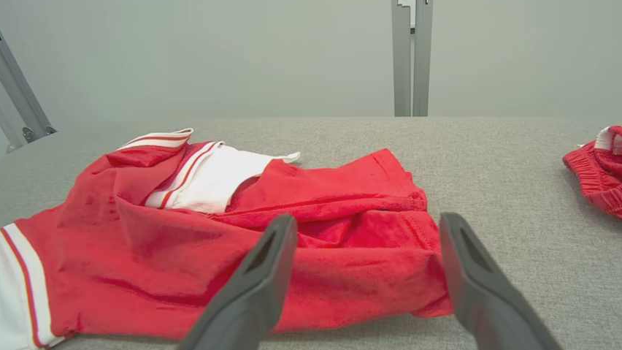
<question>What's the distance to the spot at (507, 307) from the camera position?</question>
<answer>6.9 centimeters.</answer>
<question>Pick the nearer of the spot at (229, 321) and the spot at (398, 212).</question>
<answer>The spot at (229, 321).</answer>
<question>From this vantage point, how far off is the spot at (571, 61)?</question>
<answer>65.0 centimeters.</answer>
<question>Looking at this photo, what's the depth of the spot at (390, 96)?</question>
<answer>79.3 centimeters.</answer>
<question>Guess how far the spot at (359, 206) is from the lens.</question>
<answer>26.9 centimeters.</answer>
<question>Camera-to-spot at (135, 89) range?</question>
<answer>96.1 centimeters.</answer>
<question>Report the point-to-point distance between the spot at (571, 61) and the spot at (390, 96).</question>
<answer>36.3 centimeters.</answer>
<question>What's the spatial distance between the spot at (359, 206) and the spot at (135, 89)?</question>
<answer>86.9 centimeters.</answer>
